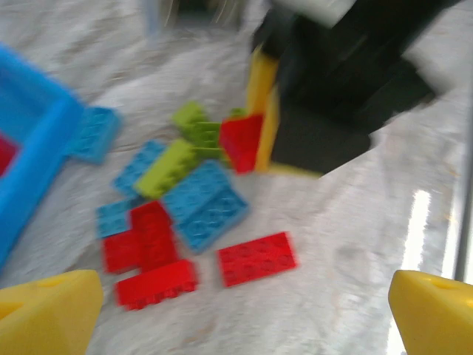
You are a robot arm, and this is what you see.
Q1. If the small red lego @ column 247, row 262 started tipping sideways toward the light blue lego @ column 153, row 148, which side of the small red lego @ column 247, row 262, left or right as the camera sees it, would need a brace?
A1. Left.

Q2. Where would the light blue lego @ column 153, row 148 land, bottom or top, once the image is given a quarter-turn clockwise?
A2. Top.

